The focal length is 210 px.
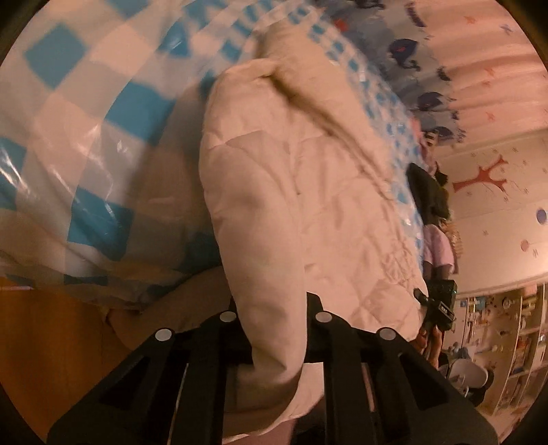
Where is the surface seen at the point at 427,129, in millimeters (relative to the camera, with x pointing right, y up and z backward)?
(1238, 739, -1214)

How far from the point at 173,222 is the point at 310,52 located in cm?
36.5

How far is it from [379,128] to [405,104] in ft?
2.228

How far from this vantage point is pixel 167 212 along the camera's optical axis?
0.147 m

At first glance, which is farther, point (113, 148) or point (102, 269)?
point (102, 269)

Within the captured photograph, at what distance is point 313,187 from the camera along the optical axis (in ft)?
0.880

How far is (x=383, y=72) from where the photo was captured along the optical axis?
0.892 m

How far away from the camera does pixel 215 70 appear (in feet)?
0.615

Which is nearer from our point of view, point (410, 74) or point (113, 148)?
point (113, 148)

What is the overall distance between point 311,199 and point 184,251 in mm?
166

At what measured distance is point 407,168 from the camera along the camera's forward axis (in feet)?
2.968

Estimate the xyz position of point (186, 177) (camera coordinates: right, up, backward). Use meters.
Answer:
(-0.068, 0.036, -0.157)

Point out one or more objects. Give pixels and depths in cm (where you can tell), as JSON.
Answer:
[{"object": "checked sheet", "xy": [86, 137]}, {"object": "coat", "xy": [308, 205], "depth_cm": 25.7}]

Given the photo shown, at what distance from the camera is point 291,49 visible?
0.836 ft

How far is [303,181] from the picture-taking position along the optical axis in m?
0.257

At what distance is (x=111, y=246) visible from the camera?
0.419 feet

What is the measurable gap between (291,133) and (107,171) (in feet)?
0.722

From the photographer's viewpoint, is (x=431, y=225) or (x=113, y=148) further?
(x=431, y=225)
